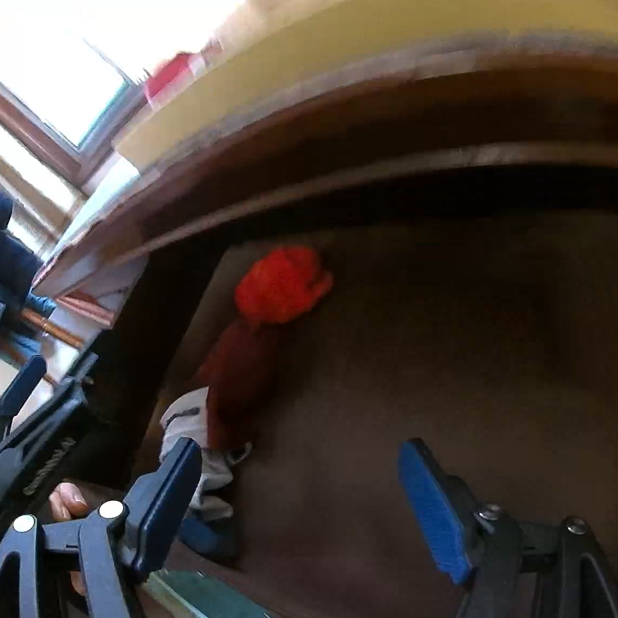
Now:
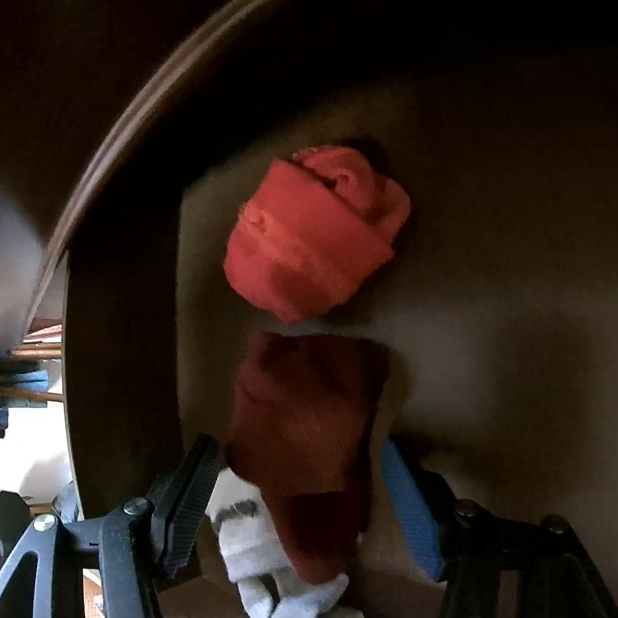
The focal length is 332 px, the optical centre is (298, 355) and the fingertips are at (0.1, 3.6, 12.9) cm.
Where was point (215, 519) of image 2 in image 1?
[169, 420]
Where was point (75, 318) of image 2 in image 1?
[131, 302]
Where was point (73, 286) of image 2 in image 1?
[139, 282]
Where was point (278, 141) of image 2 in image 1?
[288, 240]
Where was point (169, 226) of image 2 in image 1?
[212, 259]
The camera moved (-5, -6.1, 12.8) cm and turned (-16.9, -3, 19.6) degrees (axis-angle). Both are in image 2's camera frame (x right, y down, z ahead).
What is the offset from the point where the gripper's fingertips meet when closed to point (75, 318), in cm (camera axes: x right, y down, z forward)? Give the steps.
Same point in image 1: (131, 302)
Lens distortion: too large to triangulate
Depth by eye ≈ 15.2 cm
Right of the camera ≈ -12.3 cm
Down from the camera ≈ -2.0 cm
Offset = (right, down, depth) - fingertips = (-12.3, -2.0, 15.2) - (0.1, 3.6, 12.9) = (-12.4, -5.6, 2.3) cm
Between the fingers? no
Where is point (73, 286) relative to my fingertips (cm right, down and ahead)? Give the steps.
Same point in image 1: (139, 282)
Lens distortion: too large to triangulate
Depth by eye ≈ 15.0 cm
Right of the camera ≈ -12.5 cm
Down from the camera ≈ -3.8 cm
Offset = (right, down, depth) - fingertips = (-12.5, -3.8, 15.0) - (0.1, 3.6, 12.9) = (-12.6, -7.4, 2.1) cm
Between the fingers? no
